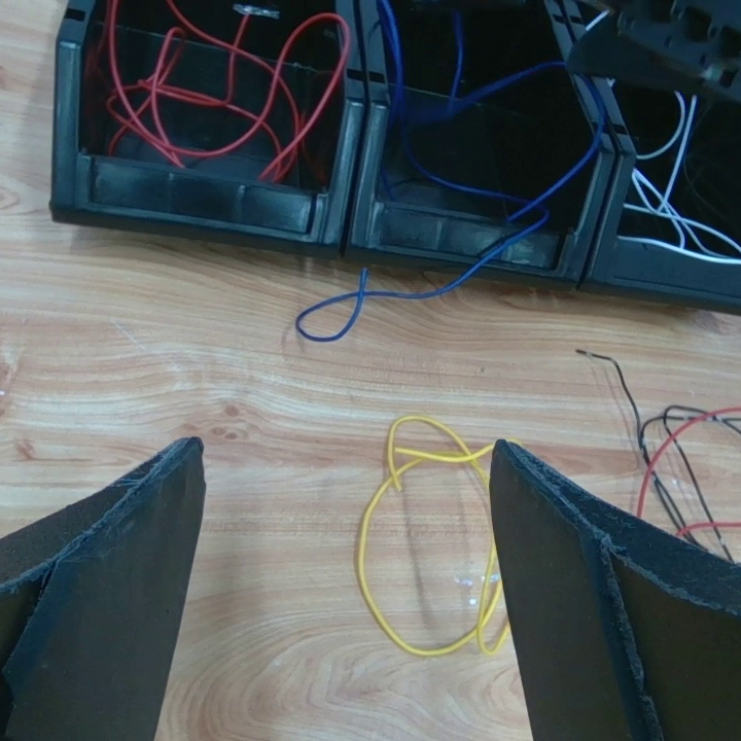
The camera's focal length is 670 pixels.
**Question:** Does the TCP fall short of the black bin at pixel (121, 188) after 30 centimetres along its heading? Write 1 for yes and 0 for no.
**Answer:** 0

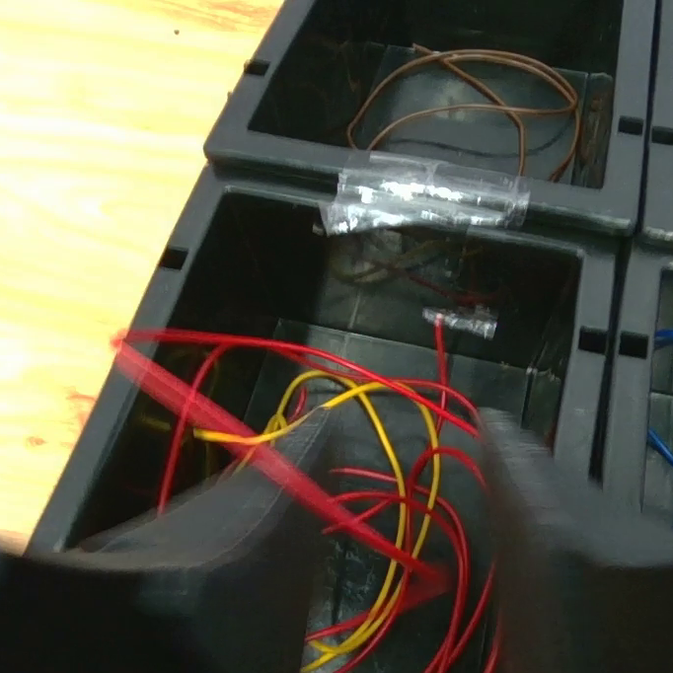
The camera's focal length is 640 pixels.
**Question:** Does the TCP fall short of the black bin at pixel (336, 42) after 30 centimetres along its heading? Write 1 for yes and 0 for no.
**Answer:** 0

